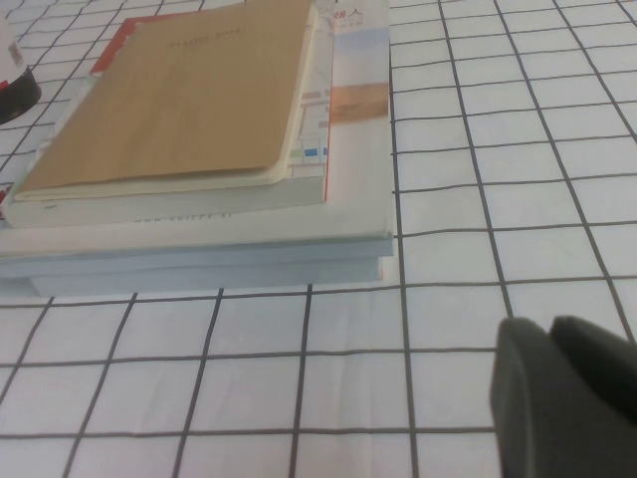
**Question:** In this picture, how far from the camera is point (377, 368)?
**Answer:** Point (377, 368) sits about 28.5 centimetres away.

**Question:** Find the depth of point (610, 312).
**Answer:** Maybe 28.6 centimetres.

**Question:** Looking at this photo, is point (429, 141) or point (608, 294) farther from where the picture was taken?
**Answer:** The more distant is point (429, 141).

**Question:** What's the z-distance of point (392, 49) from the camera?
**Answer:** It's about 52.5 centimetres away.

**Question:** Nearer to camera: point (83, 106), or point (620, 460)?
**Answer:** Point (620, 460) sits closer.

**Question:** How far is point (608, 294) located from point (377, 368)?
**Answer:** My estimate is 11.9 centimetres.

